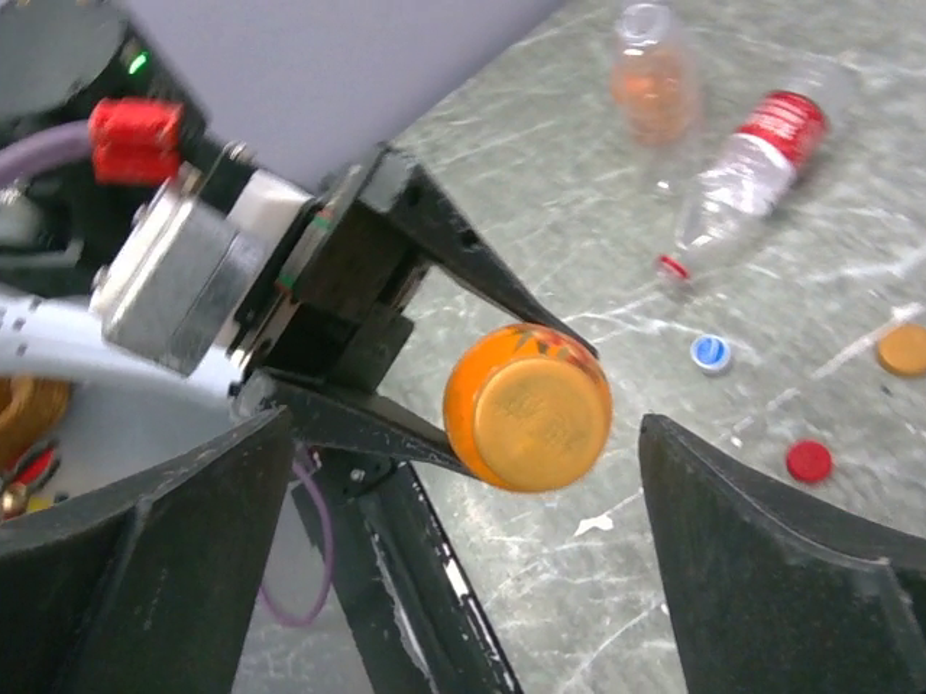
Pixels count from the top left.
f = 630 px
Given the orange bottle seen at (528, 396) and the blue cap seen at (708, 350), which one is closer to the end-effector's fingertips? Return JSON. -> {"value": "orange bottle"}
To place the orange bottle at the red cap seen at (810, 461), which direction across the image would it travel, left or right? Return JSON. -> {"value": "right"}
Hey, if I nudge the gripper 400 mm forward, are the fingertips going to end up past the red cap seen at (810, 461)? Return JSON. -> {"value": true}
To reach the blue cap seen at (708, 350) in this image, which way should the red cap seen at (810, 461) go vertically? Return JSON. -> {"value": "up"}
